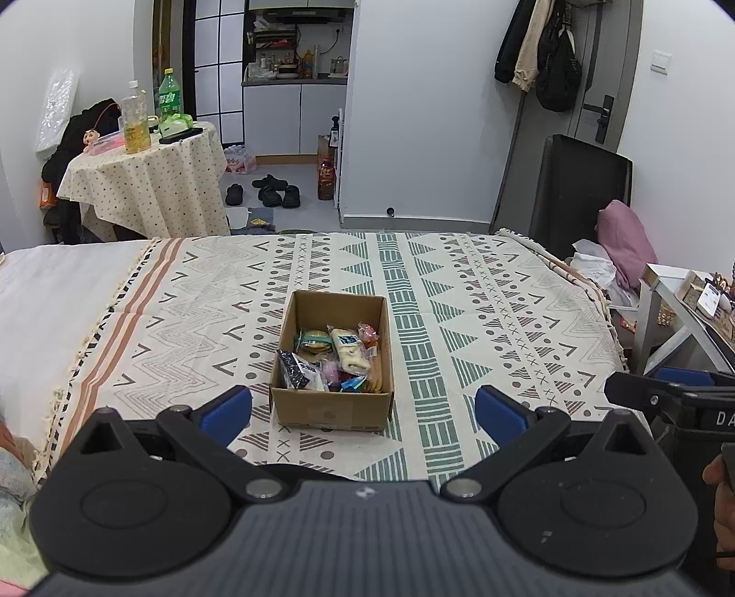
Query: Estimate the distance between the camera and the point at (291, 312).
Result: About 53.3 centimeters
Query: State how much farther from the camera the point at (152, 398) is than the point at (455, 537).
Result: About 41.0 centimeters
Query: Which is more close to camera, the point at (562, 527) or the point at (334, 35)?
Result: The point at (562, 527)
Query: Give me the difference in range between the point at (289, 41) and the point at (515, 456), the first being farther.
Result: About 225.6 centimeters
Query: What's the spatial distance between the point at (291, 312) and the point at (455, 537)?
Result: About 50.5 centimeters
